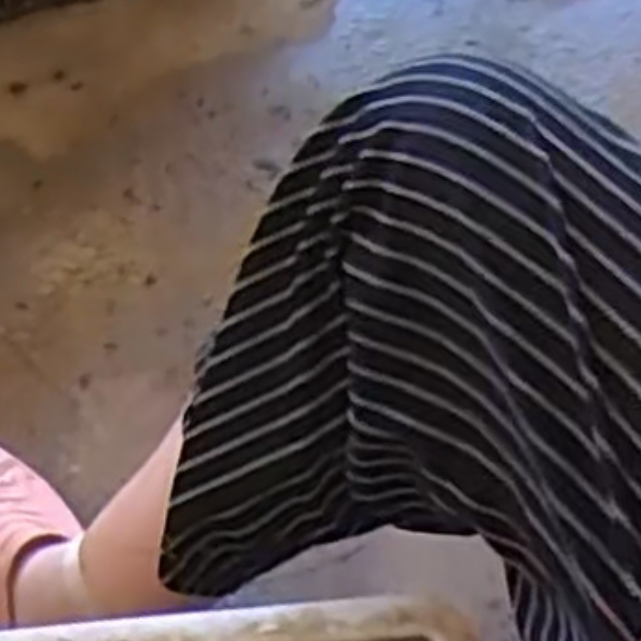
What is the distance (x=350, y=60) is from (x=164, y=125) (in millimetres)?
215

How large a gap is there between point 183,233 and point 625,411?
0.61 metres

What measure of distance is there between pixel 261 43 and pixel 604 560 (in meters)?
0.81

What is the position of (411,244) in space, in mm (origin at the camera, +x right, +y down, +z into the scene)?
(37, -31, 504)

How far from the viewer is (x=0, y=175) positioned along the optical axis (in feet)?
3.38

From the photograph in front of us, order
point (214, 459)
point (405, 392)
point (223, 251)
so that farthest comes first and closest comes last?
point (223, 251), point (214, 459), point (405, 392)

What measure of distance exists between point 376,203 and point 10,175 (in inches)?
23.64

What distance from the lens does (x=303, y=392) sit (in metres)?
0.56

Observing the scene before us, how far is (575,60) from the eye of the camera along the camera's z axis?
1.18 metres

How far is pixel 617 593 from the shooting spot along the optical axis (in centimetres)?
46.5

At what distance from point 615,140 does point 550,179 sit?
0.04m

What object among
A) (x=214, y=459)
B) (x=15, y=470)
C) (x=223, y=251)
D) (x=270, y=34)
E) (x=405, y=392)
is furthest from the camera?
(x=270, y=34)

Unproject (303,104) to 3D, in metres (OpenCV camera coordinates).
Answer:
(-0.015, -0.201, 1.136)

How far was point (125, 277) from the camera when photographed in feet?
3.19

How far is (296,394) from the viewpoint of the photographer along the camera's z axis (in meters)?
0.57

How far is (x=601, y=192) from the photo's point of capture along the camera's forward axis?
0.48m

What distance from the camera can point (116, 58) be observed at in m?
1.16

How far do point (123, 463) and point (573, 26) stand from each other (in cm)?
64.2

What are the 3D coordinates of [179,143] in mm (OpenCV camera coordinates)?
(-124, -155, 1064)

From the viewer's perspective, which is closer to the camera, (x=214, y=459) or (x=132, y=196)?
(x=214, y=459)

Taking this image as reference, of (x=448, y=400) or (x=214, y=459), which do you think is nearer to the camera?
(x=448, y=400)

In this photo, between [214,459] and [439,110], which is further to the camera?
[214,459]

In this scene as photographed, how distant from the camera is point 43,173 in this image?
3.414 feet
